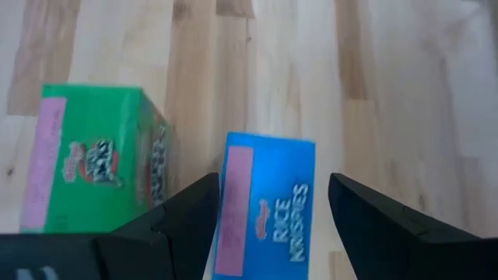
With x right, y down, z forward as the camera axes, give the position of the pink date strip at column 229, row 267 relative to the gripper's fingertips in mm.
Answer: (-20, 34, -5)
